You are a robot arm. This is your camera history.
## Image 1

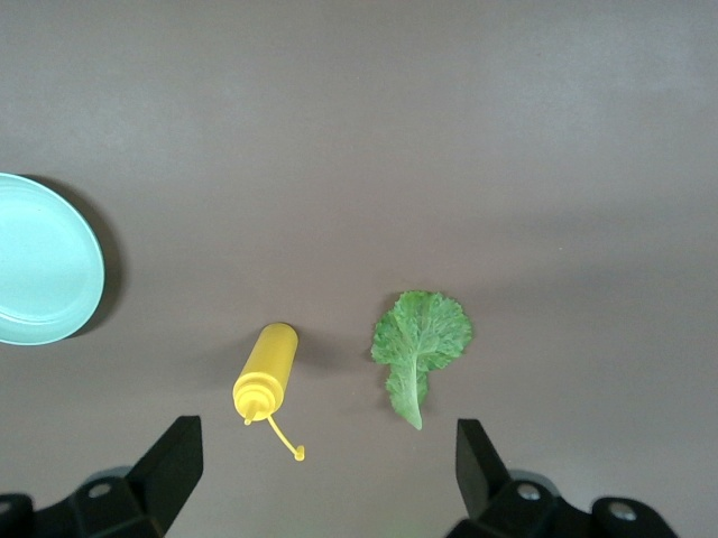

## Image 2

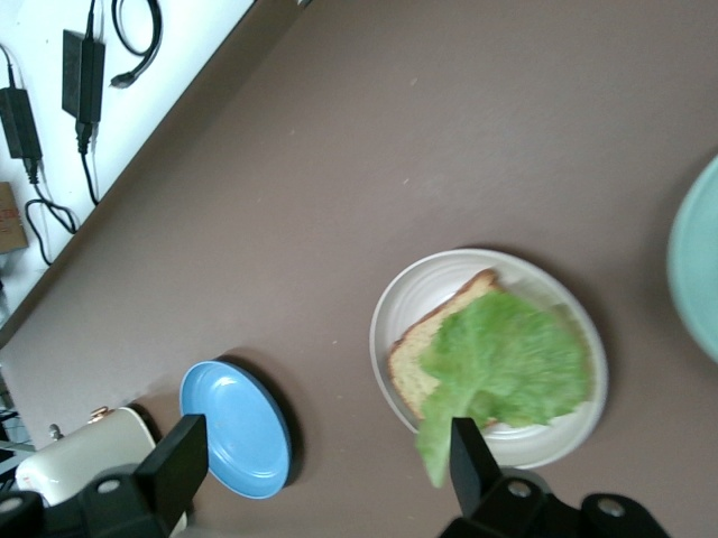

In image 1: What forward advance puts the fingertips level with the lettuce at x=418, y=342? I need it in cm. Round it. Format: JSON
{"estimate_cm": 35}
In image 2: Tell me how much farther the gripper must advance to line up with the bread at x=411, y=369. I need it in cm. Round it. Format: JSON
{"estimate_cm": 23}
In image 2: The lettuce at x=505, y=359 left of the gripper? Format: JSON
{"estimate": false}
